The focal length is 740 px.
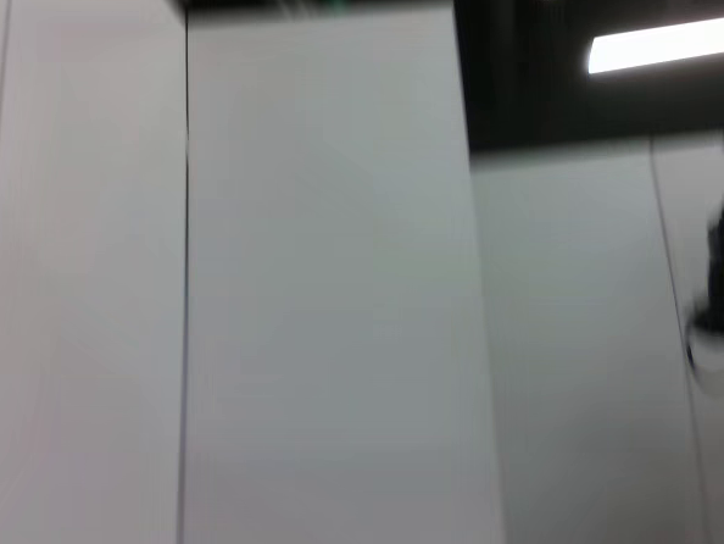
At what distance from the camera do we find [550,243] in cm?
130.6

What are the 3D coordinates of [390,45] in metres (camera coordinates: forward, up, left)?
(1.008, 0.305, -0.039)

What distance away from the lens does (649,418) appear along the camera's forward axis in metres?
1.171

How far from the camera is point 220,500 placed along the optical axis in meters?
0.845

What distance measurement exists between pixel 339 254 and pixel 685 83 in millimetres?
2397

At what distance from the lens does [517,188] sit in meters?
1.357

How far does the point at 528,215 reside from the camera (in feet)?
4.353

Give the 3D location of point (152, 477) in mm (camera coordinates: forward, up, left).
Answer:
(791, -218, 221)

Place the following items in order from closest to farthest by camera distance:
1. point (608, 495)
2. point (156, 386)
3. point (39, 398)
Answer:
point (39, 398) → point (156, 386) → point (608, 495)

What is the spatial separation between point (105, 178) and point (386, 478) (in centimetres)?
44.7

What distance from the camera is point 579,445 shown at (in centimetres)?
116.3

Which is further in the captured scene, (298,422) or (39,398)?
(298,422)

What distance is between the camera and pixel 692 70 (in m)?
2.831

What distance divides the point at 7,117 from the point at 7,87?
0.027m

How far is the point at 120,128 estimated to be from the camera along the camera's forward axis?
0.826 metres

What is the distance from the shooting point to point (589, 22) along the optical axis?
295.8 cm

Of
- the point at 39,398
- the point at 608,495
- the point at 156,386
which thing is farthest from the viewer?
the point at 608,495

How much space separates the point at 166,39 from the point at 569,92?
7.560 ft

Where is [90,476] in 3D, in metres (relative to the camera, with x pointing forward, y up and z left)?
(0.673, -0.184, 0.244)

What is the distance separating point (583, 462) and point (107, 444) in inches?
29.39

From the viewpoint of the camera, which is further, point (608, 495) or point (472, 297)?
point (608, 495)

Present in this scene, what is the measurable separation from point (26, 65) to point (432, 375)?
525mm

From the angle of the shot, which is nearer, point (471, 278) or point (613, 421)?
point (471, 278)
